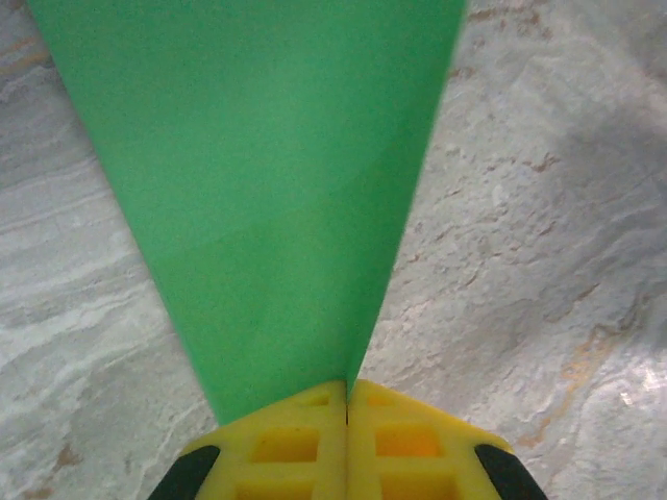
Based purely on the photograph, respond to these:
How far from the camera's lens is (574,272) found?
0.456 ft

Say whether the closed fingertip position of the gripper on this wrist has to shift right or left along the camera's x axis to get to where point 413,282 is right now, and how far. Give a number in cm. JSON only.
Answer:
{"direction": "right", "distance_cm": 2.0}

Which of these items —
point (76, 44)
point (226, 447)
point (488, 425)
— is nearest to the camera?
point (226, 447)

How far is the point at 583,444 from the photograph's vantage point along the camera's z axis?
0.138 m

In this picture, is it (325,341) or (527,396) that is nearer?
(325,341)

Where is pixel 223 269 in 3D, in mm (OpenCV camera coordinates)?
(-26, 4, 94)

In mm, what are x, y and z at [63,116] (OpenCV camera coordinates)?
(-57, -28, 84)

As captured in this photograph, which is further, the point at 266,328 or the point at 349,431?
the point at 266,328

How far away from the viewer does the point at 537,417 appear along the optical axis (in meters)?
0.131

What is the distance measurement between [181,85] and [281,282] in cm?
5.0

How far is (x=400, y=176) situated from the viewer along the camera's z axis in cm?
11.4

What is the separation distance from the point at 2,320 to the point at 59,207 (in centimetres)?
2.4

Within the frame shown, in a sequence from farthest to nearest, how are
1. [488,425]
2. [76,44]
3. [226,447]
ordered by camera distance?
[488,425] → [76,44] → [226,447]

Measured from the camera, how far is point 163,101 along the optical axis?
8.9 centimetres

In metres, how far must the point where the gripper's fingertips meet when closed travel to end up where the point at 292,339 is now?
0.020

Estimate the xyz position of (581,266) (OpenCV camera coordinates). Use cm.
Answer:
(8.4, 0.5, 14.0)

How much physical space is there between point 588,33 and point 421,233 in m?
0.103

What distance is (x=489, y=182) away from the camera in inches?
4.96

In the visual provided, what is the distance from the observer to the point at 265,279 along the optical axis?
98mm

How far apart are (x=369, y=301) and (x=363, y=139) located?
0.044 metres

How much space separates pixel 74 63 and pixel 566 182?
0.474 ft

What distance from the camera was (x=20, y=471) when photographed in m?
0.080

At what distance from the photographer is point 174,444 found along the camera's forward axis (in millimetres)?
90

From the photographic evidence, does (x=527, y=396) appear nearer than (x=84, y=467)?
No

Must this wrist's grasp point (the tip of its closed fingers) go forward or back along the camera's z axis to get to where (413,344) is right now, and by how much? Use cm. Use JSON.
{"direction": "forward", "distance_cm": 2.1}

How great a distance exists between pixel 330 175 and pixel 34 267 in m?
0.068

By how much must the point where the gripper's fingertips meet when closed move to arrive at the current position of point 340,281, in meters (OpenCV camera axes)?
(-0.001, -0.027, 0.014)
